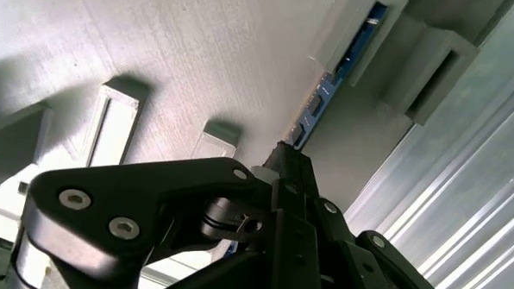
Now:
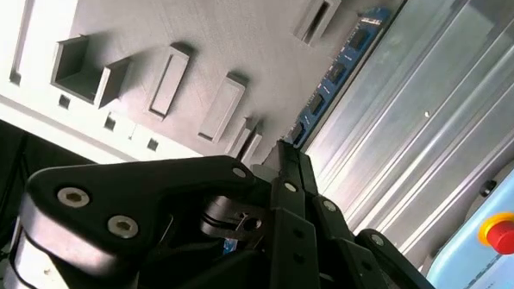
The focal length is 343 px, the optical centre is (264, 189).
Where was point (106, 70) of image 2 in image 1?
out of view
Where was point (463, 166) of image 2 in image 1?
out of view
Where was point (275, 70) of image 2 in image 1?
[282, 118]
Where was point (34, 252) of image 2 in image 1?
on the gripper
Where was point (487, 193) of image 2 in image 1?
out of view
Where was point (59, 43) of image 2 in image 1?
out of view
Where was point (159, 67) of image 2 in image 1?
[92, 117]
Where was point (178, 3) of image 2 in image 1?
[118, 10]
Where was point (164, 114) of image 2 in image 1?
hidden
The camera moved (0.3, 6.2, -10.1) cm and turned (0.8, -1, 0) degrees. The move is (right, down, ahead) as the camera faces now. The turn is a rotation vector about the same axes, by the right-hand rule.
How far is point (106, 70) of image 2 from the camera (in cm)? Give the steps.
Match in image 1: out of view, so can't triangulate
Estimated depth ≈ 23.2 cm
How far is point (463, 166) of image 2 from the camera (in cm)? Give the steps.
Match in image 1: out of view, so can't triangulate
Estimated depth ≈ 32.1 cm
